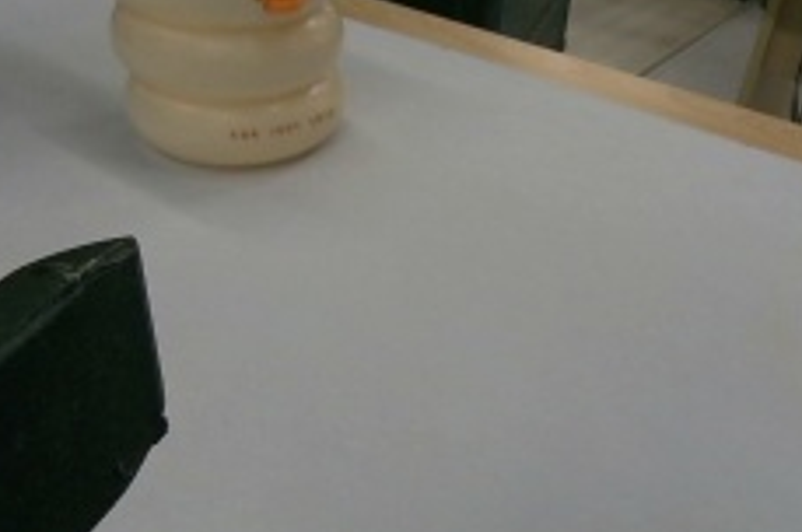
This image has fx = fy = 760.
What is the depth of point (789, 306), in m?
0.304
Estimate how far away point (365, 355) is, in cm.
26.1
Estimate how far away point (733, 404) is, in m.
0.257
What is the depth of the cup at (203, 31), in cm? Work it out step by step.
Real span ~ 9.6 cm
Edge pixels: (113, 31), (341, 31)
Span in pixels = 341 - 113 = 228 px
Distance from the camera = focal length * real span / span in pixels = 760 * 9.6 / 228 = 32.0 cm
